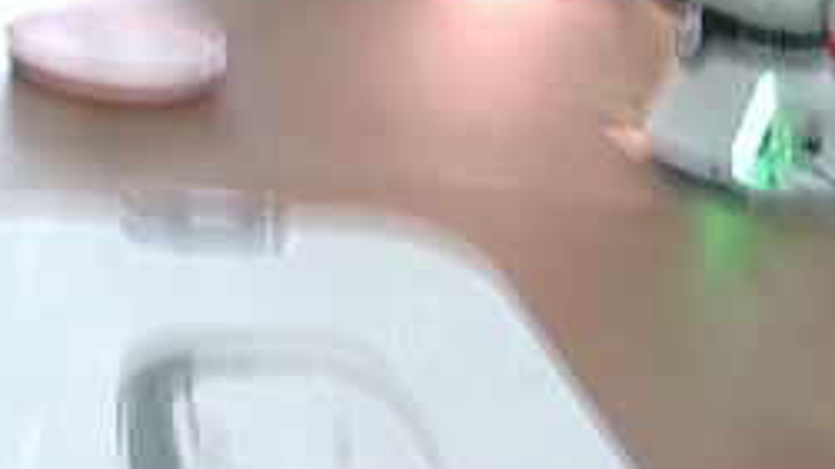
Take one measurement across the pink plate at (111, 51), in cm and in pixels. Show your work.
True span ≈ 18.2 cm
Opposite edges: (11, 53), (224, 53)
Span in the image = 224 - 11 = 213 px
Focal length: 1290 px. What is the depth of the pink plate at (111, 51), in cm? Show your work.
Distance = focal length × true span / span in the image = 1290 × 18.2 / 213 = 110.2 cm
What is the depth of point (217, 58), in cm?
113.3
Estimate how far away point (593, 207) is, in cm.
104.5
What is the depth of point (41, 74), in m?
1.034
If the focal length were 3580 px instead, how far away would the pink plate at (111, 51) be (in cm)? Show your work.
Distance = focal length × true span / span in the image = 3580 × 18.2 / 213 = 305.9 cm
